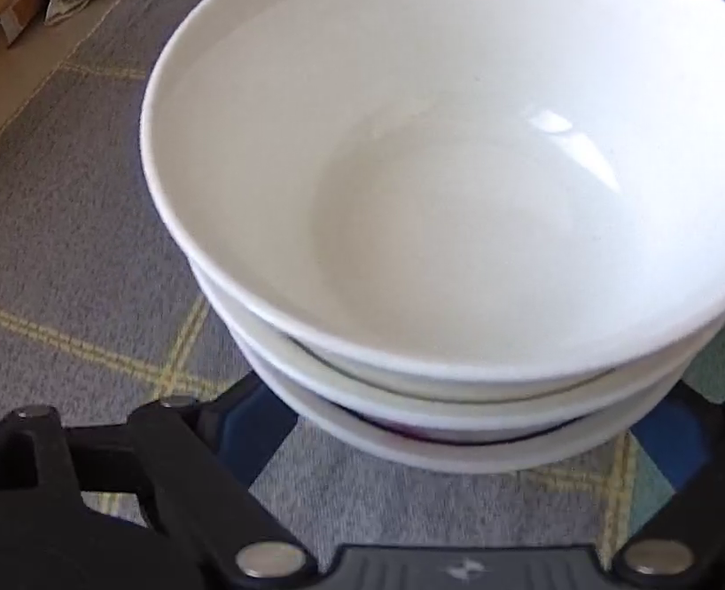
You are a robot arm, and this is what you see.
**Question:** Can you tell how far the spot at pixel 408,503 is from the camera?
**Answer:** 16.3 cm.

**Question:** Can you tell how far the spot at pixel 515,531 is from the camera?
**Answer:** 15.6 cm.

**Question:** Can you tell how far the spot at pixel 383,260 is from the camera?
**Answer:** 12.8 cm.

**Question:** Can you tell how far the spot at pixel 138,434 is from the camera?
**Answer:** 9.3 cm.

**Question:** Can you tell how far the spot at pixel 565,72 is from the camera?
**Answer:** 12.8 cm.

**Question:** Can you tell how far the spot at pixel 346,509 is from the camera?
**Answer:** 16.4 cm.

